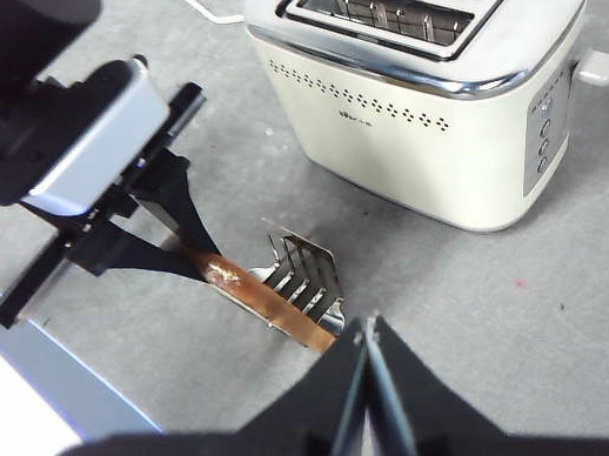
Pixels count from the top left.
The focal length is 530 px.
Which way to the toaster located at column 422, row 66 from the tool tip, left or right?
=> right
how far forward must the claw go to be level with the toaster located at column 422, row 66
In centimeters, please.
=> 25.2
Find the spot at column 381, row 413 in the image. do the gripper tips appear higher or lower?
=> higher
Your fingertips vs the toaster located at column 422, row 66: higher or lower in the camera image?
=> lower
